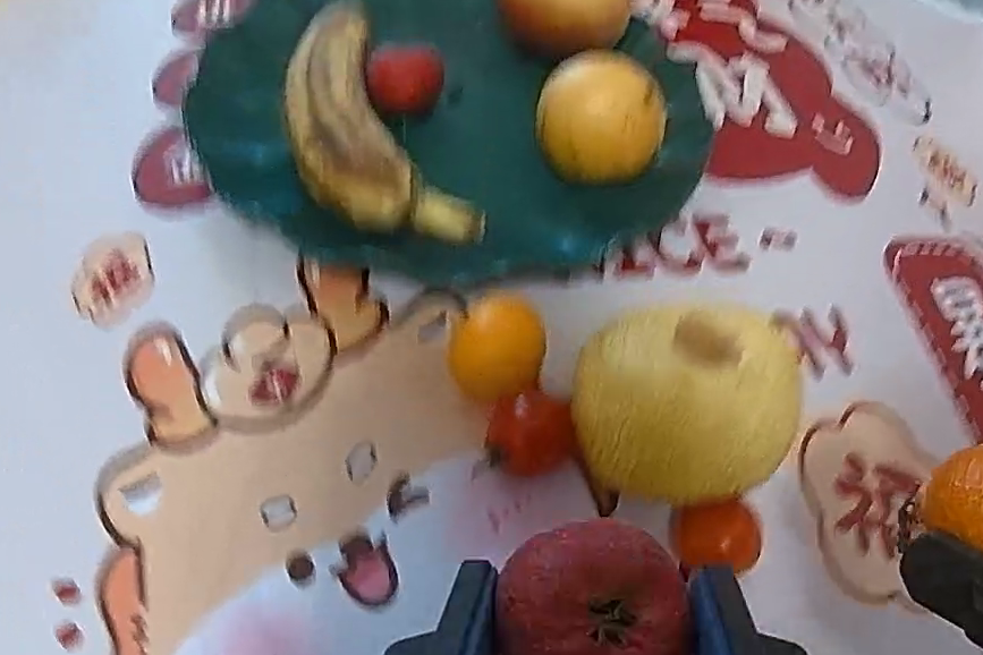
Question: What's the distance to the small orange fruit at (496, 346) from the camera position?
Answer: roughly 22.3 cm

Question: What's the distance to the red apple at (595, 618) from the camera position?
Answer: roughly 10.5 cm

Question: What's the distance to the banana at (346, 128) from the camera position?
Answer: roughly 23.7 cm

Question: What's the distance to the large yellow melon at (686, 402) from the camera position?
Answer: roughly 19.3 cm

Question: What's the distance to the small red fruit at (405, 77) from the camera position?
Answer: roughly 26.5 cm

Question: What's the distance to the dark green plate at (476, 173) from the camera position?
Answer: roughly 28.0 cm

